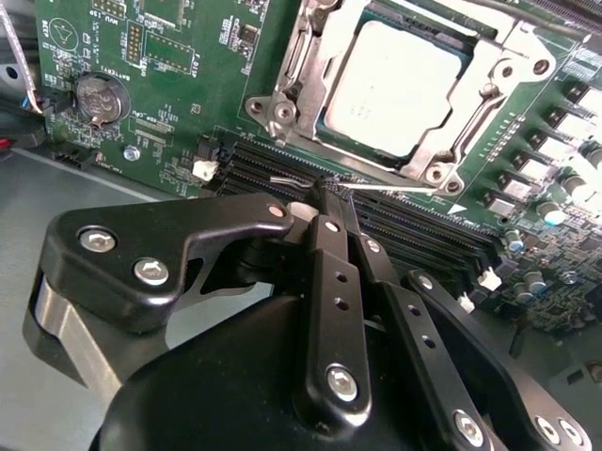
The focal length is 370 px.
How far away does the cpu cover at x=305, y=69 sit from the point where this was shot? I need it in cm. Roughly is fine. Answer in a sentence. The estimated depth of the cpu cover at x=305, y=69 from the camera is 14 centimetres.
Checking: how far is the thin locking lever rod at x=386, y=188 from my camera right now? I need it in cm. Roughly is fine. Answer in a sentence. The camera sees the thin locking lever rod at x=386, y=188 at a depth of 17 centimetres.
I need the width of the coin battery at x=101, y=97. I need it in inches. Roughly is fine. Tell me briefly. The width of the coin battery at x=101, y=97 is 1 inch.
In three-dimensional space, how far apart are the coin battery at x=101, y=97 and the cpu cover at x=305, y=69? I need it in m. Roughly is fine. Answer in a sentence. As the crow flies, the coin battery at x=101, y=97 to the cpu cover at x=305, y=69 is 0.09 metres.
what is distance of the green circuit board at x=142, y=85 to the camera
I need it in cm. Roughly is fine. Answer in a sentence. In camera coordinates, the green circuit board at x=142, y=85 has a depth of 16 centimetres.
